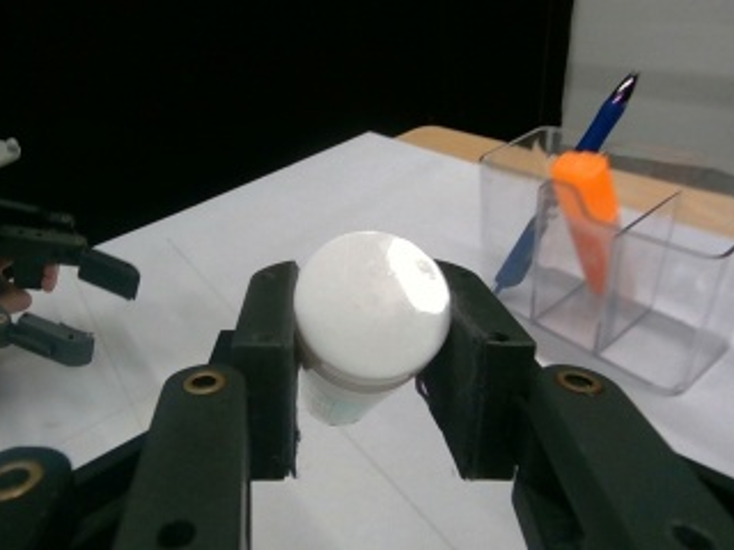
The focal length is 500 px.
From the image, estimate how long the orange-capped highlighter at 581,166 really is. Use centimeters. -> 6.9
